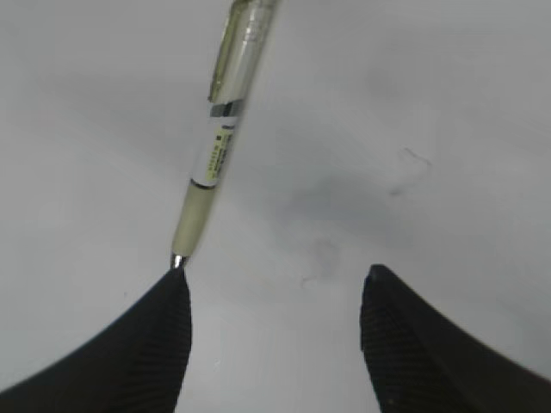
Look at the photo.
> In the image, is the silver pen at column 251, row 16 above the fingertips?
yes
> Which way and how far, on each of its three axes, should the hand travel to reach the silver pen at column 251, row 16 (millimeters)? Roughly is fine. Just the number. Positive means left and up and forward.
(6, 67, 73)
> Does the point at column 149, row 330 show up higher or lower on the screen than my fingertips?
lower
